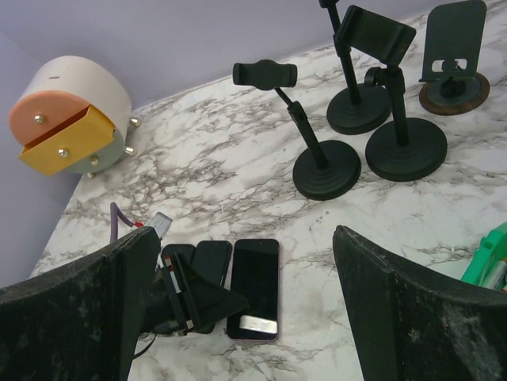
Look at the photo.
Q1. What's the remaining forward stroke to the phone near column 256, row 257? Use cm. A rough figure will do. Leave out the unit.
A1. 15

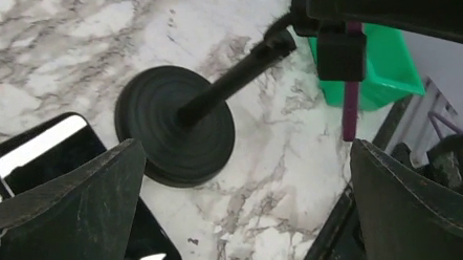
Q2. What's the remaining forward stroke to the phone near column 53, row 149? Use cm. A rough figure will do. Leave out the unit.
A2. 7

